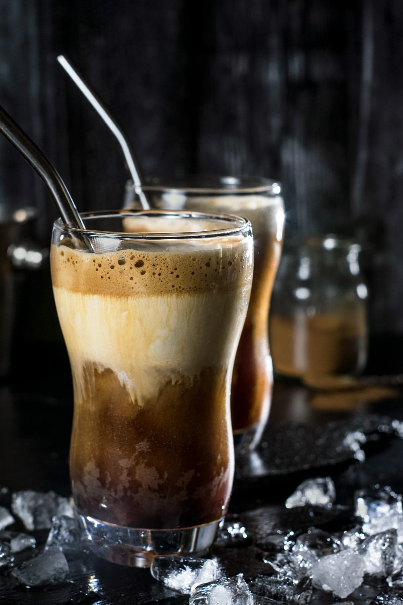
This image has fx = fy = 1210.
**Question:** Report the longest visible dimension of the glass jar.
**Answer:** 9.4 cm or so.

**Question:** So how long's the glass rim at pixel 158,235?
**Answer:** around 8.1 cm

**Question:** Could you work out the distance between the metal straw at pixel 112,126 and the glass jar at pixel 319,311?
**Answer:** roughly 22.1 cm

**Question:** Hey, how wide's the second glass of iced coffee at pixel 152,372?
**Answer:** Close to 6.5 cm.

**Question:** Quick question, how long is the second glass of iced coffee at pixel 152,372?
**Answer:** Roughly 14.5 cm.

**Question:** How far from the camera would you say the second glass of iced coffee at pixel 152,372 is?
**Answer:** 49.0 cm or so.

